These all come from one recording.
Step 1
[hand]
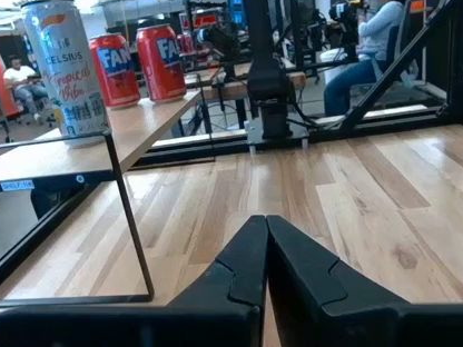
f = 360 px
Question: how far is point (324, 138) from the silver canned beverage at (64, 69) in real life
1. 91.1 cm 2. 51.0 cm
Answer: 2

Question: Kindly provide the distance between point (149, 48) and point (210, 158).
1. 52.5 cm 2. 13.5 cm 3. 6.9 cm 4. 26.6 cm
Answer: 4

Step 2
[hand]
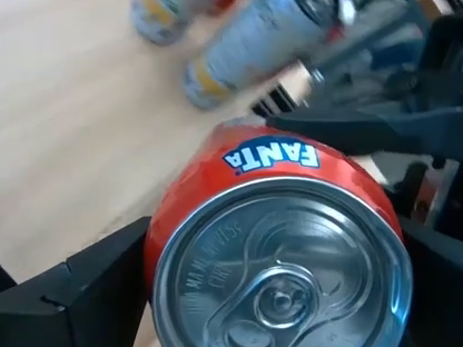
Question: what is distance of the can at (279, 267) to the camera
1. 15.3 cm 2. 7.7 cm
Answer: 2

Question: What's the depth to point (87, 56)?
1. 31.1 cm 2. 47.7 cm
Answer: 1

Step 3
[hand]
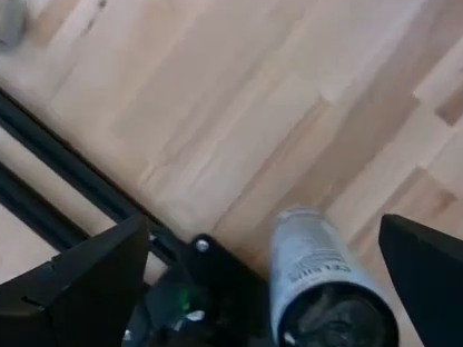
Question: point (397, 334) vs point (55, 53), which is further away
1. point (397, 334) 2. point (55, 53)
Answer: 2

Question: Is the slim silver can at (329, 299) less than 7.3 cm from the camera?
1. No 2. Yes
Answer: 1

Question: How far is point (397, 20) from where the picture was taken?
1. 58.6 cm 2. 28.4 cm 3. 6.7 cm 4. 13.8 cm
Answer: 2

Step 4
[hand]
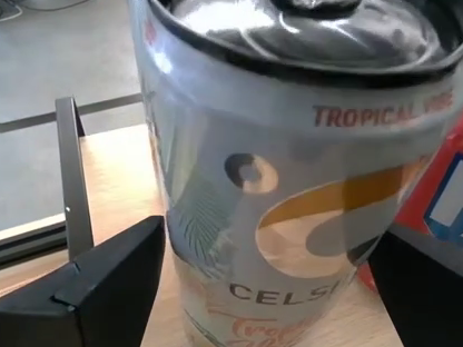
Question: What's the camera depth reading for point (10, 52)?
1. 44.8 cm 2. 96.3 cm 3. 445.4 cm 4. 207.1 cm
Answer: 4

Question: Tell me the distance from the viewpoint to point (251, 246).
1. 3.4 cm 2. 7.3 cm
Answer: 2

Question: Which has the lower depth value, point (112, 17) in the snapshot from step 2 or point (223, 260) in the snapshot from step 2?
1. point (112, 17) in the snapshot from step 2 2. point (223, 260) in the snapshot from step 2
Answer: 2

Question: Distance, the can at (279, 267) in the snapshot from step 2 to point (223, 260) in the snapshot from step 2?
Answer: 1.2 cm

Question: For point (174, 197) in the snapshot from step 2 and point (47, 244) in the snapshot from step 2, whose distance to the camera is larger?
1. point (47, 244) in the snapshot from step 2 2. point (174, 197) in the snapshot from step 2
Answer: 1

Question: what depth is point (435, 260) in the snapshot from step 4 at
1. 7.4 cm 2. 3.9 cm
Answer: 1

